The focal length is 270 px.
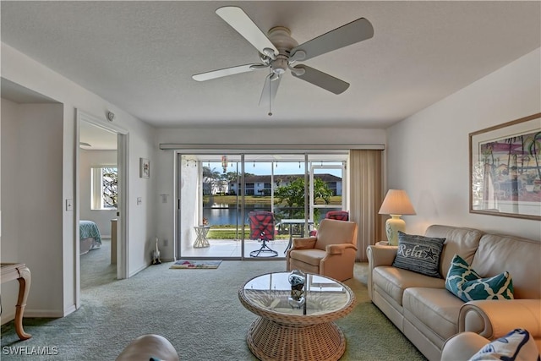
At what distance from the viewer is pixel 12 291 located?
2.68 metres

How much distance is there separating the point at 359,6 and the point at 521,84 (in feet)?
5.67

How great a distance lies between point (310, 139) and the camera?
4.95 metres

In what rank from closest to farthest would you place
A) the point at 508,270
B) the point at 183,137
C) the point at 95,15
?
the point at 95,15 → the point at 508,270 → the point at 183,137

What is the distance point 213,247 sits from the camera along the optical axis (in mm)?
5500

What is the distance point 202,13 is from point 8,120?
238 centimetres

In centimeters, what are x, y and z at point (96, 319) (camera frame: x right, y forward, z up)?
(-172, 272, -137)

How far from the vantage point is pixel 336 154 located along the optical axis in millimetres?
5242

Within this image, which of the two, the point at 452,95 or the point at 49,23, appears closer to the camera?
the point at 49,23

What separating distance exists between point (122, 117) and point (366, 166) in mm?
4041

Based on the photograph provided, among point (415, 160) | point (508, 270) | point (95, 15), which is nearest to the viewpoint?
point (95, 15)

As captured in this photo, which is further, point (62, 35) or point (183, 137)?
point (183, 137)

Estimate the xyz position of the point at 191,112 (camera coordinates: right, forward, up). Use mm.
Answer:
(-1144, 3965, 979)

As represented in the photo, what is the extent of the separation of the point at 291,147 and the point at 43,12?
370cm

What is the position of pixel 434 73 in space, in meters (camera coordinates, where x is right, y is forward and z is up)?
(1.55, 2.59, 1.02)

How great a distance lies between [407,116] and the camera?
13.6 feet

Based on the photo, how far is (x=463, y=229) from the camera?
273cm

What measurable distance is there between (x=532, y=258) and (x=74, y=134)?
13.8 feet

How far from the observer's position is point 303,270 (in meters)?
3.79

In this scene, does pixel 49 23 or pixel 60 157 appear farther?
pixel 60 157

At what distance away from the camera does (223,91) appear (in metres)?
3.10

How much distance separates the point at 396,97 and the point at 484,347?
2.90 metres

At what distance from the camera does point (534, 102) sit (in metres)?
2.19
